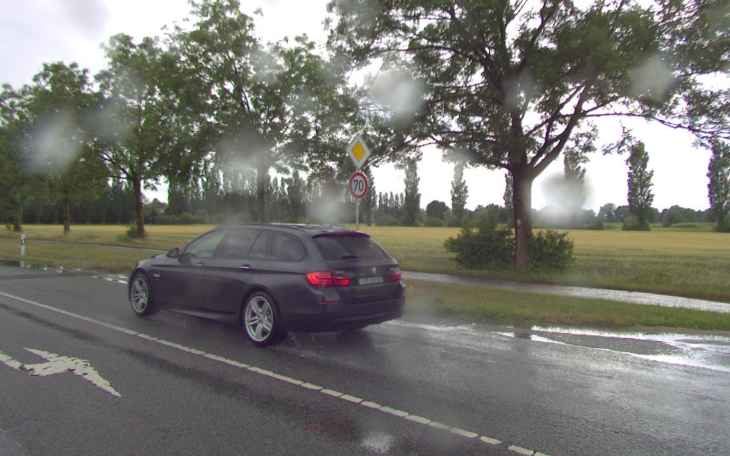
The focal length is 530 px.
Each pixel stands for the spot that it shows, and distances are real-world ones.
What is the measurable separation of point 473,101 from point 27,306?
1256 cm

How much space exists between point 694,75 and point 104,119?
28514mm

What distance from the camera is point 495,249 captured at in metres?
17.3

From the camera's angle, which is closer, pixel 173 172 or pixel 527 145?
pixel 527 145

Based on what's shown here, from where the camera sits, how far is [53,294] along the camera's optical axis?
10953 mm

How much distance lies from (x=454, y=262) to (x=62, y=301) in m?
7.92

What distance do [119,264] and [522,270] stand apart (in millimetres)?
14471

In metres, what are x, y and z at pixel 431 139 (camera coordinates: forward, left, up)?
(19.04, -2.42, 3.11)

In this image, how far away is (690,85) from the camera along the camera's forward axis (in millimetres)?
11382

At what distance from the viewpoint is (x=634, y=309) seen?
9.45 meters

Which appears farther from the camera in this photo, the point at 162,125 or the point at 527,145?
the point at 162,125

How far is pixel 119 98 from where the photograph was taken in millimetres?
29048

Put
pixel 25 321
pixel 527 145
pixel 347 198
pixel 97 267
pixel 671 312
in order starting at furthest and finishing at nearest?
pixel 97 267
pixel 527 145
pixel 347 198
pixel 671 312
pixel 25 321

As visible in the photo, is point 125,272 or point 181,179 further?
point 181,179

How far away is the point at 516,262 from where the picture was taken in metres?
17.0

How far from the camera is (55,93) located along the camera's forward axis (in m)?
29.9

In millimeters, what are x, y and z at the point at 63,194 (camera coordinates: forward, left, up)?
(44850, 25456, 2778)

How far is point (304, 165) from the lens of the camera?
85.5 feet

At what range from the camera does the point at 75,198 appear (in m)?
45.0

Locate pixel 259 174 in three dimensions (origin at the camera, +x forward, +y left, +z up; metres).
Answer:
(26.65, 5.32, 2.61)

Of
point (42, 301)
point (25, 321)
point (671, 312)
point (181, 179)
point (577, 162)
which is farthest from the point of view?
point (181, 179)

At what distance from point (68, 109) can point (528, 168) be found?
26.5 metres

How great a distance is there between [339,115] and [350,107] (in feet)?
2.42
